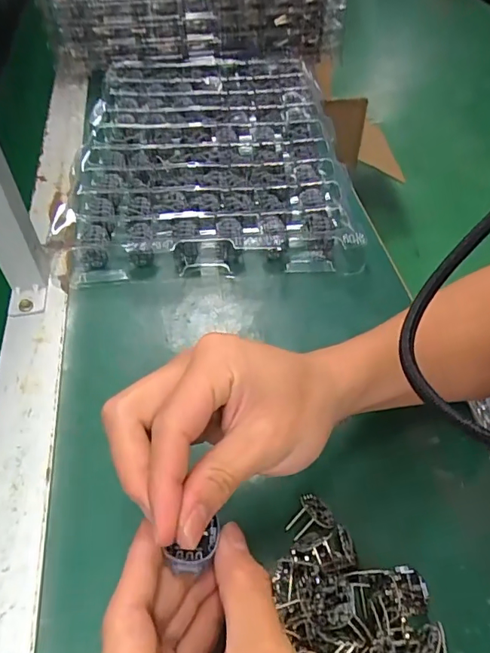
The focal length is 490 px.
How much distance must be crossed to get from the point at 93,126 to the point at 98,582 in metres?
0.479

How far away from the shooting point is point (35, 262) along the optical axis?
0.420 metres

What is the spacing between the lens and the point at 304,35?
71.7 centimetres

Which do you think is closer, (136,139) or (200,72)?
(136,139)

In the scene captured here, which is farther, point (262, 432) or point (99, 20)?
point (99, 20)

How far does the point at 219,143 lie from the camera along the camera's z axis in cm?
55.3

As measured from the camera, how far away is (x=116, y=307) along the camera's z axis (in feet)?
1.411

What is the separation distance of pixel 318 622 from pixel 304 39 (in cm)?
73.9

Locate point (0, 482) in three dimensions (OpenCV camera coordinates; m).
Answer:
(-0.161, 0.103, 0.325)

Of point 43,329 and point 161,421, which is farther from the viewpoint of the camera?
point 43,329

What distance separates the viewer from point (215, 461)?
0.207m

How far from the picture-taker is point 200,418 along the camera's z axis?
0.205 meters

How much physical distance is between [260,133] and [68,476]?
42.1 cm

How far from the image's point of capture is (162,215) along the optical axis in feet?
1.525

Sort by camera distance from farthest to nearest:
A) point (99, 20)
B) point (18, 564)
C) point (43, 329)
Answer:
point (99, 20), point (43, 329), point (18, 564)

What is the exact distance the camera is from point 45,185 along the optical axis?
0.552m

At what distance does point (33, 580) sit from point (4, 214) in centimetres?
26.1

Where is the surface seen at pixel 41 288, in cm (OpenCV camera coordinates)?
(-18.1, -3.4, 43.9)

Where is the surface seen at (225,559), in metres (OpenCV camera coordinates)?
(-0.008, 0.093, 0.198)

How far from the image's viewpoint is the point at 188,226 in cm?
45.7

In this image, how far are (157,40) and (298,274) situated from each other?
0.457 metres

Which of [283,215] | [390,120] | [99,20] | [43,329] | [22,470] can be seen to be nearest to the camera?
[22,470]

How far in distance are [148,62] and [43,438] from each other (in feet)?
1.895
